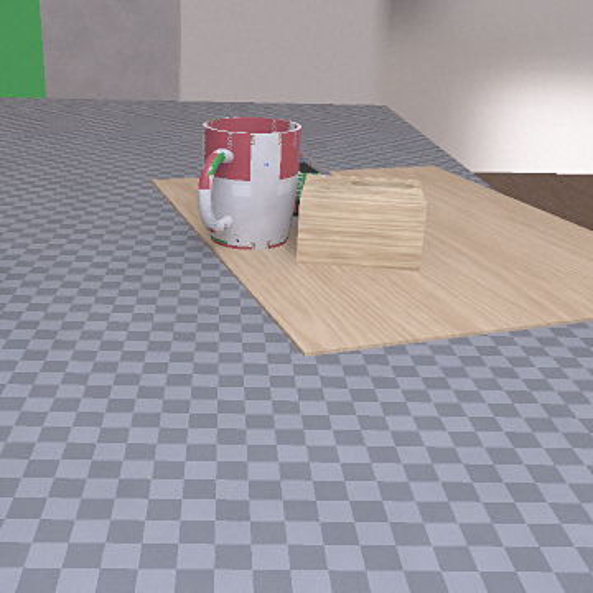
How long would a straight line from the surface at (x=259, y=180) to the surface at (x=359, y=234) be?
9 centimeters
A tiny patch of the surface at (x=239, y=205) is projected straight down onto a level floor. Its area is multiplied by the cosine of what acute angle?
86°
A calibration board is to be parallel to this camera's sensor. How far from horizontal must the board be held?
68°
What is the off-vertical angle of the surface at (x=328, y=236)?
0°
